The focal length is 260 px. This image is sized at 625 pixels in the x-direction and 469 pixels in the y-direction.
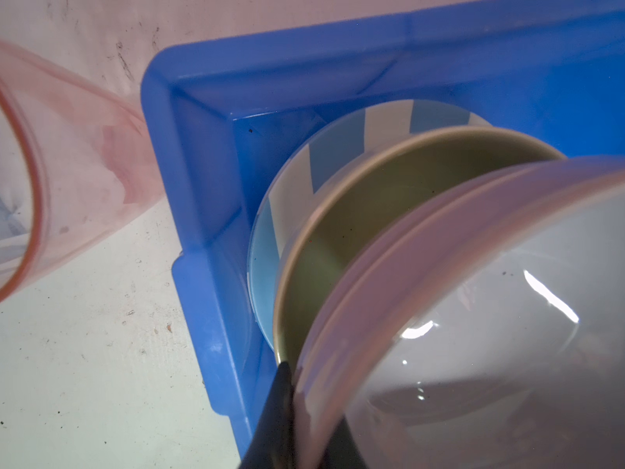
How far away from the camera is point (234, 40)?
0.315 feet

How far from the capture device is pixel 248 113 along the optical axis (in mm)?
181

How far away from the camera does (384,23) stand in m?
0.100

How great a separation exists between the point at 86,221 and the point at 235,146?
11.7 centimetres

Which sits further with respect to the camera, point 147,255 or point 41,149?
point 147,255

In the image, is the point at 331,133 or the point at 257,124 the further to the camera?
the point at 257,124

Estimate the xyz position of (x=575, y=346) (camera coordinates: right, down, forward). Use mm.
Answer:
(108, 43, 113)

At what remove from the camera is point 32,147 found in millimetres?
64

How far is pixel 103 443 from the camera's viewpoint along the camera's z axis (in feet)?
0.857

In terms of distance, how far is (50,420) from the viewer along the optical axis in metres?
0.248

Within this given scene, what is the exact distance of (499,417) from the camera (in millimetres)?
126

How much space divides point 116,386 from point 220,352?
196 mm

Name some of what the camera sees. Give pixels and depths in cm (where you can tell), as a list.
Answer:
- pink cup (25,162)
- blue-and-white striped plate (333,142): 15.3 cm
- pale green bowl (370,211)

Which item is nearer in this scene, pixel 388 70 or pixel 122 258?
pixel 388 70

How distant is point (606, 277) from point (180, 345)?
0.917 ft

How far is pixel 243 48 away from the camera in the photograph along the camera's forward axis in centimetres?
9.7

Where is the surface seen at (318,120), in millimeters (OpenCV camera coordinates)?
(4, -78, 192)

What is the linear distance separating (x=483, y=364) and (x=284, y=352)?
0.094 m
